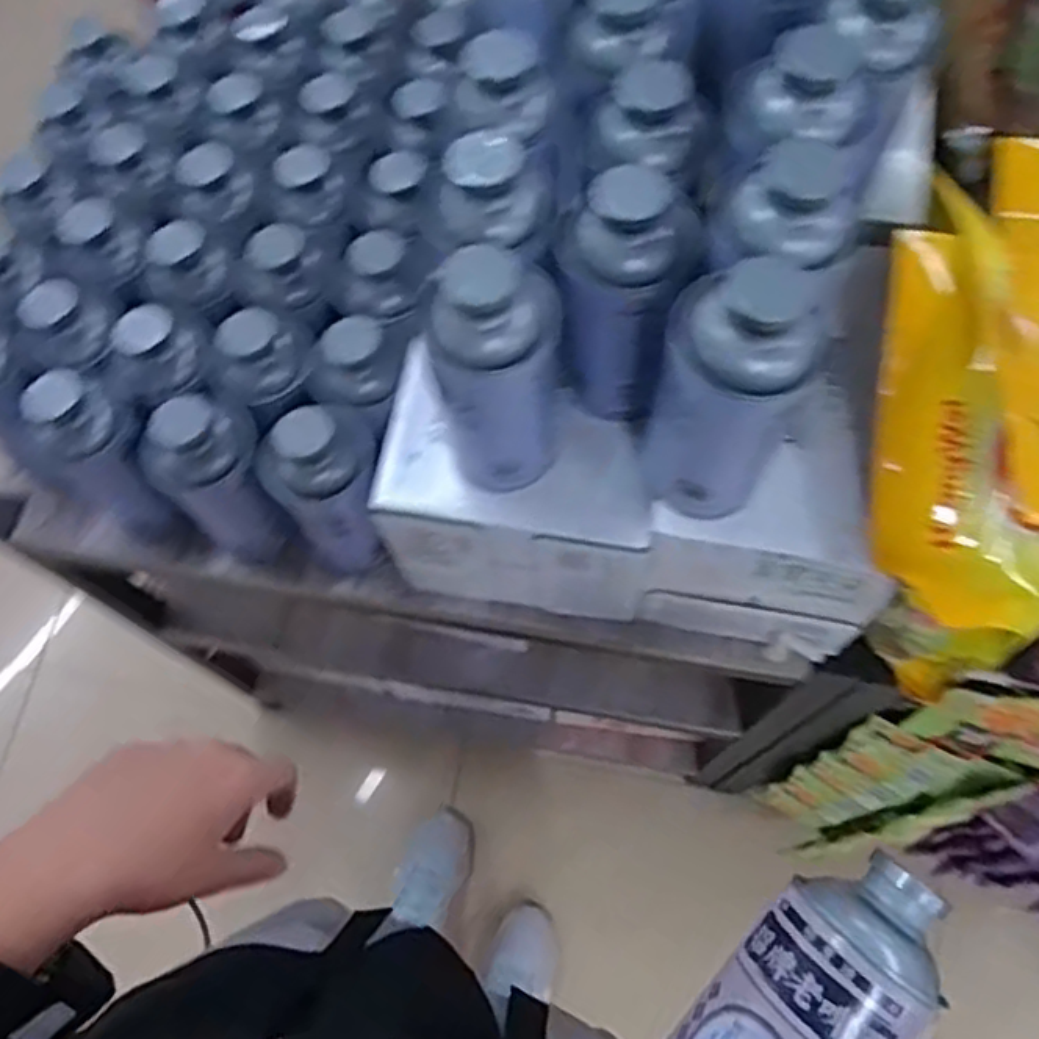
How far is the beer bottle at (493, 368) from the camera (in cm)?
57.7
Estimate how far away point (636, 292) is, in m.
0.551
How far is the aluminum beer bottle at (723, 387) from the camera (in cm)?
53.2
